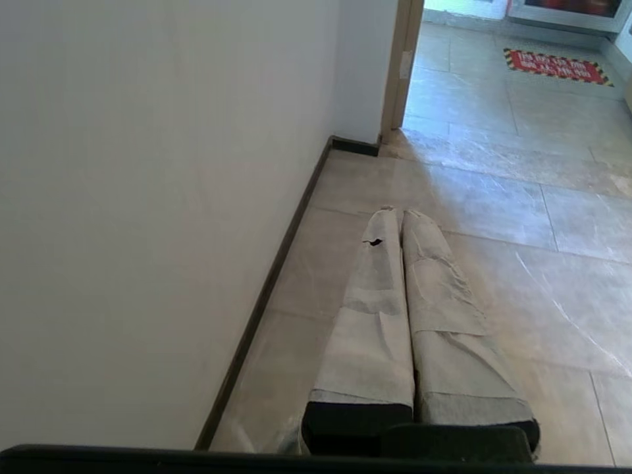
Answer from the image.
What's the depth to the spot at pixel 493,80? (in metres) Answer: 2.176
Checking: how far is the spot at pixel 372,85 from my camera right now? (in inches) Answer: 55.0
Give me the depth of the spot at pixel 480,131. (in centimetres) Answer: 171.6
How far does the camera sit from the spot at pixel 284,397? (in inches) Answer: 33.4
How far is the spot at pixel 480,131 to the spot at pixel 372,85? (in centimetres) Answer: 59.1
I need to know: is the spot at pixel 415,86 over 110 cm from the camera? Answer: yes
